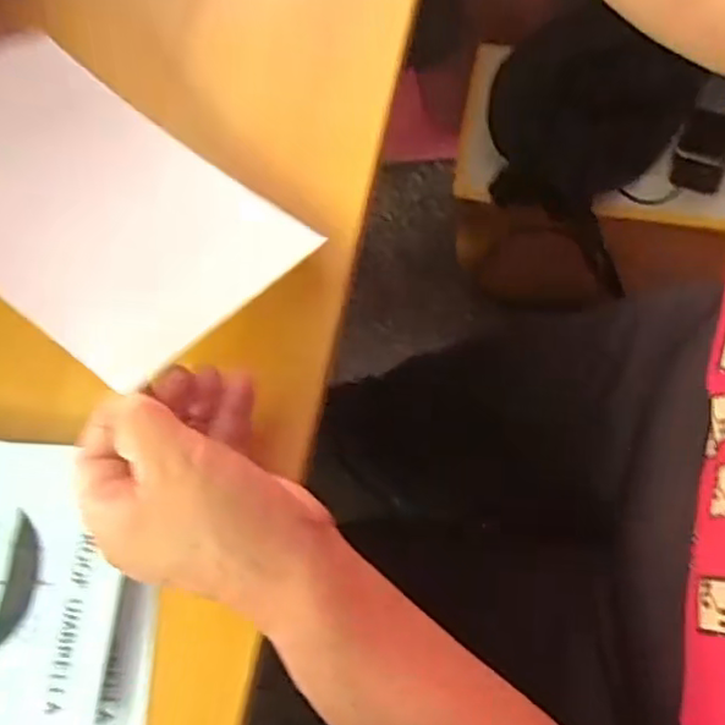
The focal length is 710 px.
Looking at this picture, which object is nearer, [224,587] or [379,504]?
[224,587]

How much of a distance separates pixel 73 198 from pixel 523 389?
0.307 m

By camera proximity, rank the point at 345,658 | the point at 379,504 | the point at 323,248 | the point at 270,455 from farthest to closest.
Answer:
the point at 379,504 → the point at 323,248 → the point at 270,455 → the point at 345,658

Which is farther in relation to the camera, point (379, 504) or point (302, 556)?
point (379, 504)

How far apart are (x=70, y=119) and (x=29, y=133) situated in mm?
20

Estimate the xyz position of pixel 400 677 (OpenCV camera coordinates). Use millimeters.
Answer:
(13, 107, 229)

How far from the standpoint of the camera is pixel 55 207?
340mm

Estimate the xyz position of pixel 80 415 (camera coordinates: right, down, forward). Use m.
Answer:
(-0.126, 0.026, 0.341)

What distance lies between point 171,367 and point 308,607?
0.388 feet

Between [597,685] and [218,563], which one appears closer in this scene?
[218,563]

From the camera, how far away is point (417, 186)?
1049mm

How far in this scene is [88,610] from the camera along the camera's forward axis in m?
0.298

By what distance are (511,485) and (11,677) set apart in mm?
308

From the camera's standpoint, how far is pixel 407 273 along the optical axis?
1.047m

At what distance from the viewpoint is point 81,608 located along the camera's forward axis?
299mm

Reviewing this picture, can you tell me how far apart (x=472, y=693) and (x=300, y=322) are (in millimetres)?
174

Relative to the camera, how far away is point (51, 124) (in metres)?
0.359

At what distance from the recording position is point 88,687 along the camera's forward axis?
28.8 cm

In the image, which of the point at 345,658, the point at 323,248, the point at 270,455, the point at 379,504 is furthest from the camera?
the point at 379,504

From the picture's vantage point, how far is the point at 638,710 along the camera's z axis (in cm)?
34.1

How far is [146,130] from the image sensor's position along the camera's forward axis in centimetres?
37.3

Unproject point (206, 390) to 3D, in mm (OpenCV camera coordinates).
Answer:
(-63, 13, 304)

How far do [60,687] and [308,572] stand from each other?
0.122 meters
